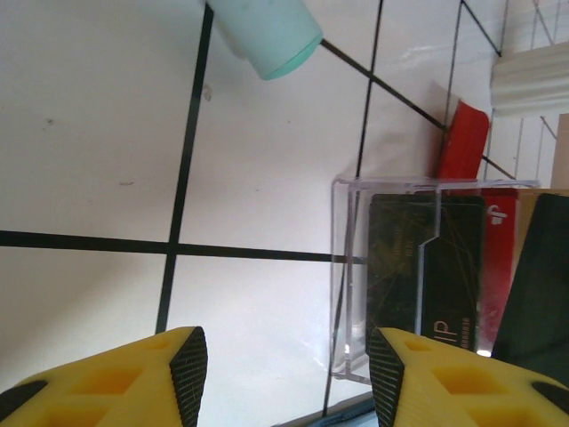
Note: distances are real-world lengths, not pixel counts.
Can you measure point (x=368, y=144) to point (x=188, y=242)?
Approximately 11.7 centimeters.
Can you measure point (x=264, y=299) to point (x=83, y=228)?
Approximately 7.8 centimeters.
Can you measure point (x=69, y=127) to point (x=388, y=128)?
Approximately 16.7 centimeters.
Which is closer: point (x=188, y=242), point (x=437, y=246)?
It looks like point (x=188, y=242) is nearer.
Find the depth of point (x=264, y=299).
15.1 centimeters from the camera.
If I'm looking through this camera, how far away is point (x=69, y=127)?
About 9.6 centimeters from the camera.
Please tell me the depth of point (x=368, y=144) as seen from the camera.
Its depth is about 19.4 centimeters.
